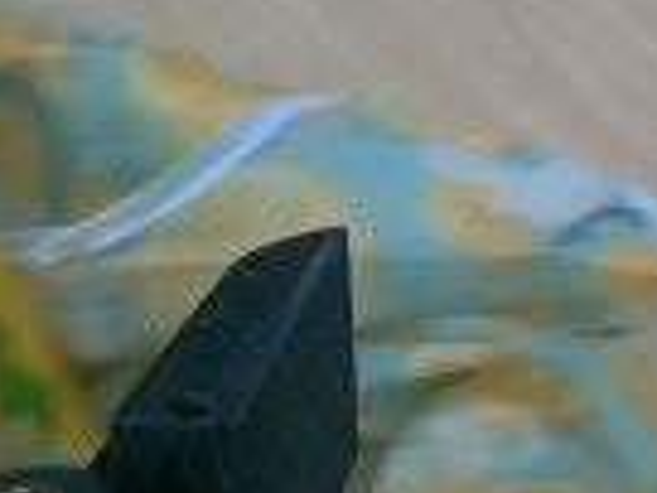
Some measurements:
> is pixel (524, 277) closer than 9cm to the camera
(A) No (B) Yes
A
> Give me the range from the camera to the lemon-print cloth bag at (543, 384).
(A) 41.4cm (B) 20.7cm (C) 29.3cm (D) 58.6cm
B
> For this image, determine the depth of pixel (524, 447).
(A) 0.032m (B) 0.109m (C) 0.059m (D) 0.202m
D
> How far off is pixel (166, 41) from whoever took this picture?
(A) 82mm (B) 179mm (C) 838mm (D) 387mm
D
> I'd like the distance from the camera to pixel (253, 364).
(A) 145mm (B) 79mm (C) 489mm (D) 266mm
B
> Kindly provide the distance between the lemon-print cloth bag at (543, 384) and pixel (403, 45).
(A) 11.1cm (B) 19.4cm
B
